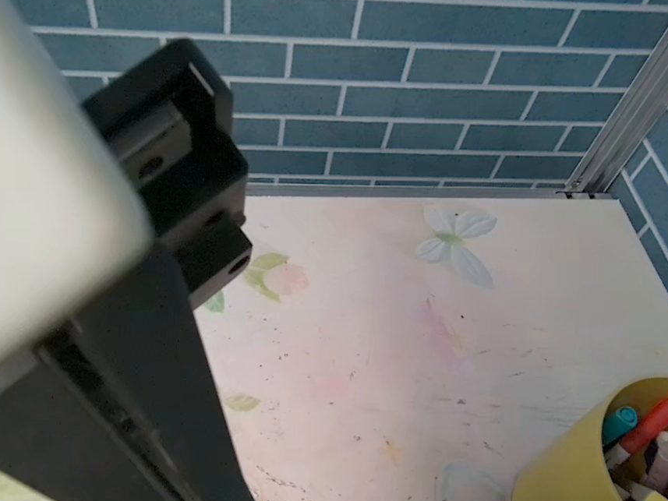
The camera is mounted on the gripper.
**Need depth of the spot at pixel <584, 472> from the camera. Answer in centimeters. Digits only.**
32.1

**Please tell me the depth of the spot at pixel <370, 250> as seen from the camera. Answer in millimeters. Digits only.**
599

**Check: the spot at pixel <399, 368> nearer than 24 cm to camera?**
No.

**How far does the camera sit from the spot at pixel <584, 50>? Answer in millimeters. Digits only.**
636

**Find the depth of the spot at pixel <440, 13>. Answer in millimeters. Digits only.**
580

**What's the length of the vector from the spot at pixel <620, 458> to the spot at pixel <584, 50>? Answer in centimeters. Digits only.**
42.4

